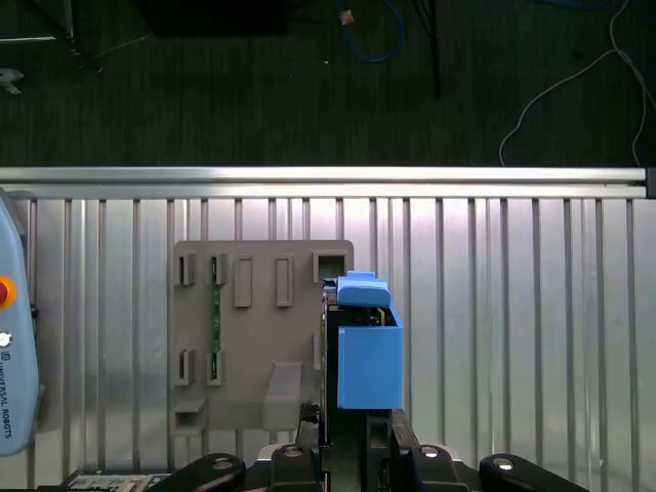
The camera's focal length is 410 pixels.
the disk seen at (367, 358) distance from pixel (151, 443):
45.3 cm
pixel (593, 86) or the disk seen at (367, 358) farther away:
pixel (593, 86)
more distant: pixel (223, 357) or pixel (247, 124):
pixel (247, 124)
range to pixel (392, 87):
130.9 cm
